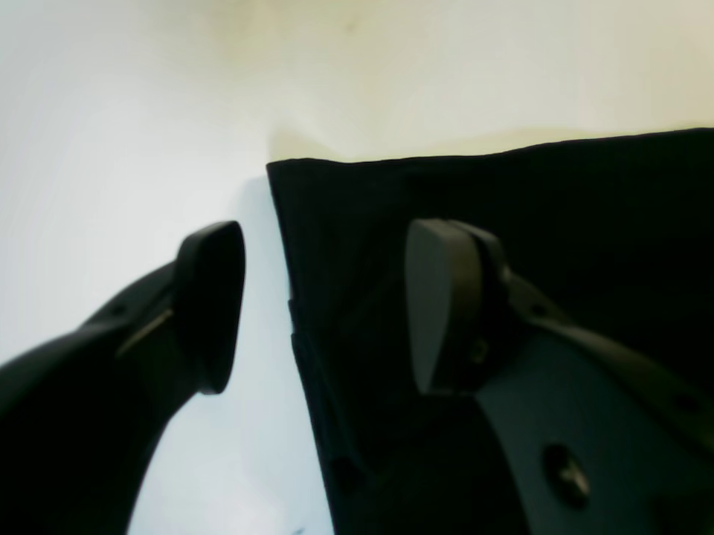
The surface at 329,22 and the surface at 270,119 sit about 0.074 m from each other.
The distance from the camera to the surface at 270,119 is 0.226 m.
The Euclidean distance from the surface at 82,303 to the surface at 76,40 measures 0.157 m.
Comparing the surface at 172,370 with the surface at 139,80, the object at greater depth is the surface at 139,80.
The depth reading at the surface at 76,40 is 0.228 m.
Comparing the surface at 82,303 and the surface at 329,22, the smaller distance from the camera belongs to the surface at 82,303.
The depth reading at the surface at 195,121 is 0.222 m.
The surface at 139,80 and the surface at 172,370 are 0.210 m apart.
